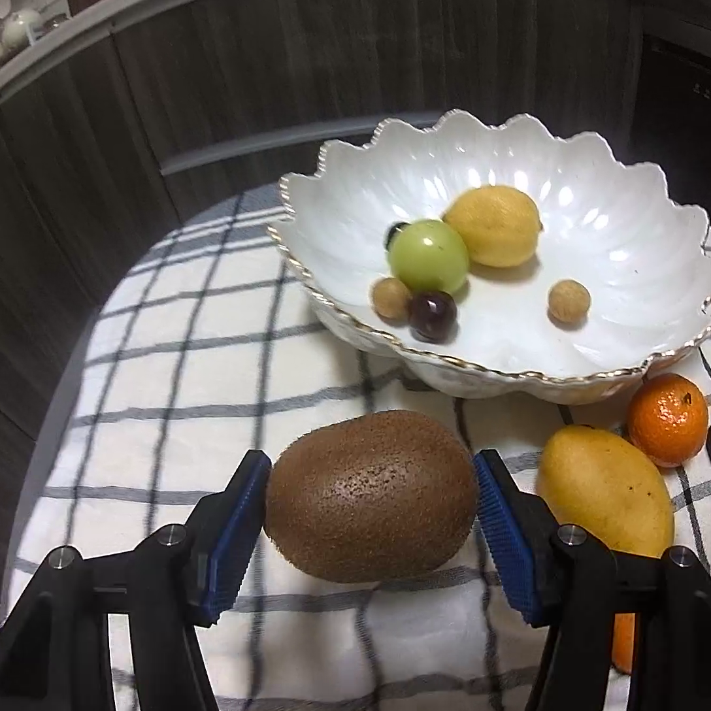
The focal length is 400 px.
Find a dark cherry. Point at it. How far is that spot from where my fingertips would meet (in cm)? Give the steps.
Where the fingertips would meet: pixel (370, 460), depth ≈ 13.1 cm
Dark cherry: pixel (433, 314), depth ≈ 21.4 cm
Ahead = object depth - fingertip depth = 21.4 - 13.1 = 8.3 cm
Right of the fingertips ≈ 3.4 cm
Down from the fingertips ≈ -5.7 cm
Straight-line distance = √(ahead² + right² + down²) = √(8.3² + 3.4² + (-5.7)²) = 10.6 cm
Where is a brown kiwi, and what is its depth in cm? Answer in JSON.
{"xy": [371, 495], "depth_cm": 9.2}
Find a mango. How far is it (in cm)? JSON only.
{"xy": [603, 488], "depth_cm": 13.5}
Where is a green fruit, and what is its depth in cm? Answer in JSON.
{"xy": [428, 256], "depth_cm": 22.1}
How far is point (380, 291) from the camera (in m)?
0.224
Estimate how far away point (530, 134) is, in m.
0.294
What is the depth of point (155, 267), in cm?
32.7
